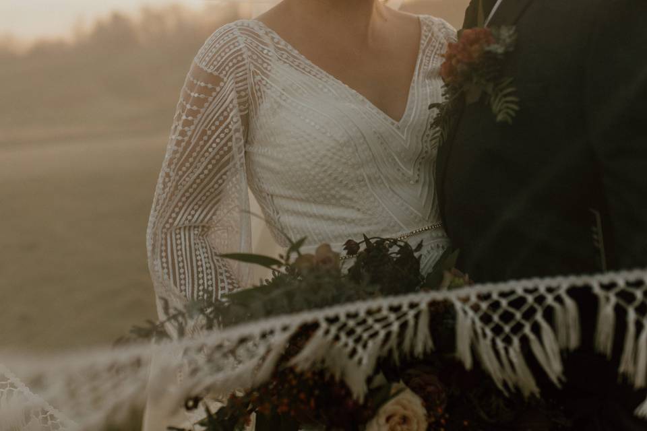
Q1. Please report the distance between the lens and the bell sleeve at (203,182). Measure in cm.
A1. 130.7 centimetres.

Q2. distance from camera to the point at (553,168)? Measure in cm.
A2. 101.6 centimetres.

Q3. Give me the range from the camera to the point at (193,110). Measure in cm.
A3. 128.9 centimetres.

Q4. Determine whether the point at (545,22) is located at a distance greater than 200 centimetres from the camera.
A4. No.

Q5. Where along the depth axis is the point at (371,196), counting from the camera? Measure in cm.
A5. 131.5 centimetres.

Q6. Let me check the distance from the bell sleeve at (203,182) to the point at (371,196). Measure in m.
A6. 0.243 metres.

